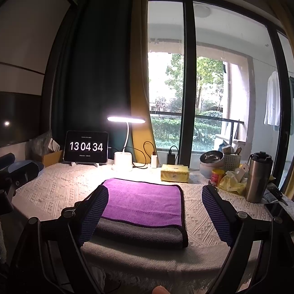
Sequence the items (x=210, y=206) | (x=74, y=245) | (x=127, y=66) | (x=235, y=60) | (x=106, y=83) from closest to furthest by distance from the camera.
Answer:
(x=74, y=245), (x=210, y=206), (x=127, y=66), (x=106, y=83), (x=235, y=60)

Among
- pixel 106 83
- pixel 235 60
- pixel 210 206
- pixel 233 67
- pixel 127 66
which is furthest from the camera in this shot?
pixel 233 67

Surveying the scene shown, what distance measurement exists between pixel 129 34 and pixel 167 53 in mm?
1282

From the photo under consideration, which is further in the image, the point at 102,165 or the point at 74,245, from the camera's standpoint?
the point at 102,165

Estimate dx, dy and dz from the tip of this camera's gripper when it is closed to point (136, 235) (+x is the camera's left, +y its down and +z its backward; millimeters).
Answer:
(32, 141, -111)

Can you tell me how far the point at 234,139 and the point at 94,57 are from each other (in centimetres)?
248.2

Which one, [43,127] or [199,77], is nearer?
[43,127]

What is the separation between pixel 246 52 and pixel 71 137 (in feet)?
9.652

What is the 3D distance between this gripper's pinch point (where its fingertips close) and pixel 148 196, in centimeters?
33.3

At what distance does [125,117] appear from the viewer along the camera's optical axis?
1.783ft

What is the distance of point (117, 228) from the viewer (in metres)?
0.257

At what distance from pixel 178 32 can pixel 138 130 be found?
6.146 feet

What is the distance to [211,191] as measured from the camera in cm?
9.8

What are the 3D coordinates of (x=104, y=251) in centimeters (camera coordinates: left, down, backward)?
(8.7, 20.3, -20.6)

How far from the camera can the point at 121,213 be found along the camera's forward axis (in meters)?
0.340

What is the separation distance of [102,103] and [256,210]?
860mm

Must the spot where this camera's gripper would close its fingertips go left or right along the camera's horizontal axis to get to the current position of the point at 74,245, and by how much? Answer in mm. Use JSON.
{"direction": "left", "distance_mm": 45}

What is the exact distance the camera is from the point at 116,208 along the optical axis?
1.182 ft

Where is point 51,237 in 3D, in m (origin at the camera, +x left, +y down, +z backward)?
(0.058, 0.053, -0.055)

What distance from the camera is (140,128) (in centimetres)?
70.1

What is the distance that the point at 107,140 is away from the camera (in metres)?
0.751

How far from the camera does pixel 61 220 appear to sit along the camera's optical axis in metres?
0.065

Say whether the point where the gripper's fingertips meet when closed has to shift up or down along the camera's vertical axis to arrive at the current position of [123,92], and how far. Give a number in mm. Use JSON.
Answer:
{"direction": "up", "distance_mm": 317}

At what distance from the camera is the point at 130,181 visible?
54.8cm

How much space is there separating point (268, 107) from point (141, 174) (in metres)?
1.992

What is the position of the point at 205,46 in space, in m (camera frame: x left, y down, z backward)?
(-0.989, -1.752, -1.800)

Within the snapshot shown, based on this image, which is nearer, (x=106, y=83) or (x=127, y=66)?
(x=127, y=66)
